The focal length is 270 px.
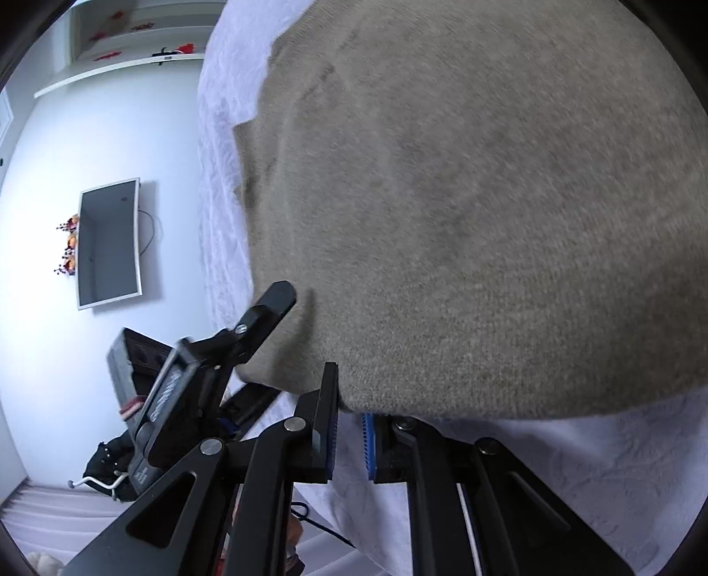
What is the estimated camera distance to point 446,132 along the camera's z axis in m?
0.068

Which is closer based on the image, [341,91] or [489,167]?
[489,167]

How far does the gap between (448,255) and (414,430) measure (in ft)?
0.183

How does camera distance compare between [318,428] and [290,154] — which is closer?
[318,428]

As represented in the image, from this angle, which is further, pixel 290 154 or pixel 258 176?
pixel 258 176

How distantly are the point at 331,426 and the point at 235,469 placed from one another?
3.4cm

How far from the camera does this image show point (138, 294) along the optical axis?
1.164 meters

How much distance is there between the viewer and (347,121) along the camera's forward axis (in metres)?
0.102

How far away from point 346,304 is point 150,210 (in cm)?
171.6

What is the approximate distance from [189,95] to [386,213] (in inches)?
91.12

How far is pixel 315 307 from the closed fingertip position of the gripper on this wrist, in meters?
0.040

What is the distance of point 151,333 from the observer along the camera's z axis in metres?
1.219

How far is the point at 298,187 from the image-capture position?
140 millimetres

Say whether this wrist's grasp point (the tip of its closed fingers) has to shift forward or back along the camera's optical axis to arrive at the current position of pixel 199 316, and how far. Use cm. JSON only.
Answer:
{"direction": "forward", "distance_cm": 123.9}

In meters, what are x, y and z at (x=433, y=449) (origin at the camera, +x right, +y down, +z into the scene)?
(0.025, 0.042, 0.067)

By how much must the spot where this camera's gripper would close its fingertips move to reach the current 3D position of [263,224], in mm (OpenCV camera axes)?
(-65, -95, 67)

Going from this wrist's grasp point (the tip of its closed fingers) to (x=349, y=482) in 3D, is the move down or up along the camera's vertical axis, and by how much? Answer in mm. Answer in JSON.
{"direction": "down", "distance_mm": 99}

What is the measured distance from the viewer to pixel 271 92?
0.154 metres

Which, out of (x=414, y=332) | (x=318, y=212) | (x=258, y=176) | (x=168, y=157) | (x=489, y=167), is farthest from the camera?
(x=168, y=157)

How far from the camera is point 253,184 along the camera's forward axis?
205 millimetres

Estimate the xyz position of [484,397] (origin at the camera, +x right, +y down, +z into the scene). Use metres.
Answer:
(0.041, 0.028, 0.070)

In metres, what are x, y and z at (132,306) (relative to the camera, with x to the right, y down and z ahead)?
(-1.197, 0.030, 1.175)

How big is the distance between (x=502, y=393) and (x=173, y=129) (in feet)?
7.010

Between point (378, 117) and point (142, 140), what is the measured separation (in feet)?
6.741

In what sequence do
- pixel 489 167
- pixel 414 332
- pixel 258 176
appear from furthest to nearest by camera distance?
pixel 258 176 > pixel 414 332 > pixel 489 167

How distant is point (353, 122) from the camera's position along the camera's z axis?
0.324ft

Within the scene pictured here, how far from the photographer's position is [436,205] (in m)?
0.078
